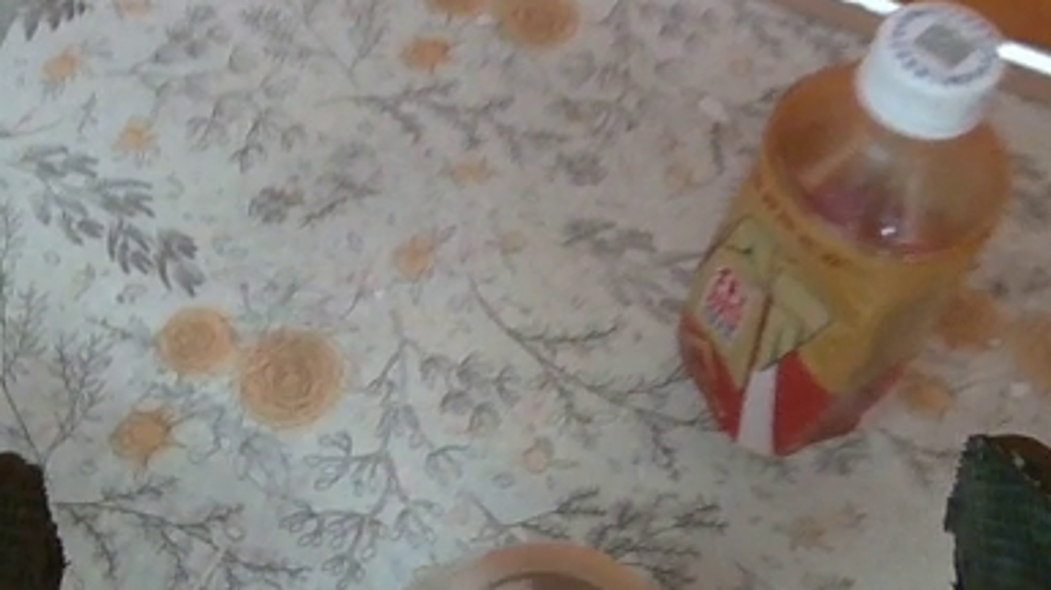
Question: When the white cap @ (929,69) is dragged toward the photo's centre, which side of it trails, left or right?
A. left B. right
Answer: B

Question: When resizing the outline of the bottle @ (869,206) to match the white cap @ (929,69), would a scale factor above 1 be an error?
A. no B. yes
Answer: B

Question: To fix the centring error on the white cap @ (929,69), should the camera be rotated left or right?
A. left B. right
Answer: B

